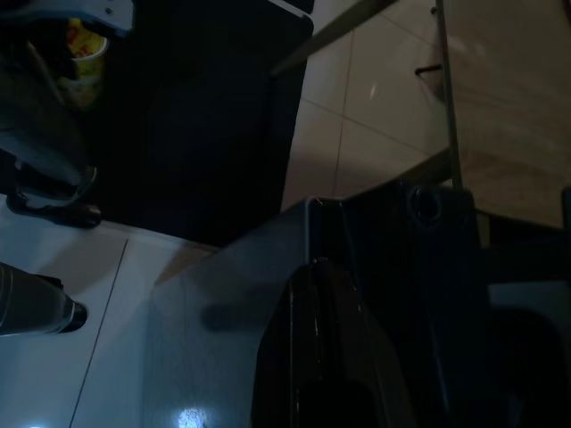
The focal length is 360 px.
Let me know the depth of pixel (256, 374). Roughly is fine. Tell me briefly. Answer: Along the camera's viewing axis, pixel (256, 374) is 7 centimetres out.
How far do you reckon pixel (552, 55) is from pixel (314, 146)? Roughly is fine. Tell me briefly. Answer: As the crow flies, pixel (552, 55) to pixel (314, 146) is 67 centimetres.
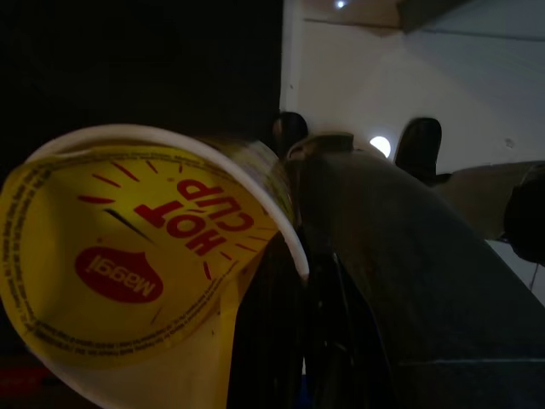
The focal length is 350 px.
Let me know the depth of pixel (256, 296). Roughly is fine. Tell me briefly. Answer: Along the camera's viewing axis, pixel (256, 296) is 7 centimetres out.
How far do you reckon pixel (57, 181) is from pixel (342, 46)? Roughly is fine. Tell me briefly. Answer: As the crow flies, pixel (57, 181) to pixel (342, 46) is 59 centimetres.
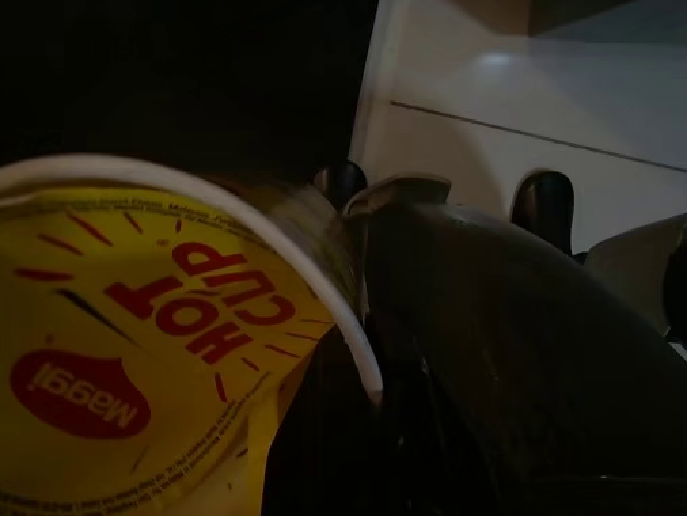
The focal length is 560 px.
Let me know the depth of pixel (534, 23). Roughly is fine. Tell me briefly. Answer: Along the camera's viewing axis, pixel (534, 23) is 60 centimetres out.
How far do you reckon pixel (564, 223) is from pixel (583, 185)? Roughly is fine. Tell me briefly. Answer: As the crow flies, pixel (564, 223) to pixel (583, 185) is 5 centimetres.
